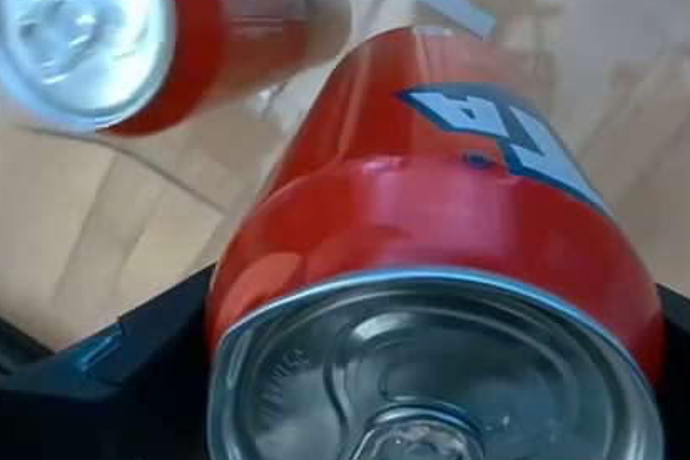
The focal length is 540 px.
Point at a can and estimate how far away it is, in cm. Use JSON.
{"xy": [433, 315], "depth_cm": 6.5}
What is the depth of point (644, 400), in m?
0.065
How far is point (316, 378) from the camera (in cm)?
7.1
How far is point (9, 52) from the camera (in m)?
0.134
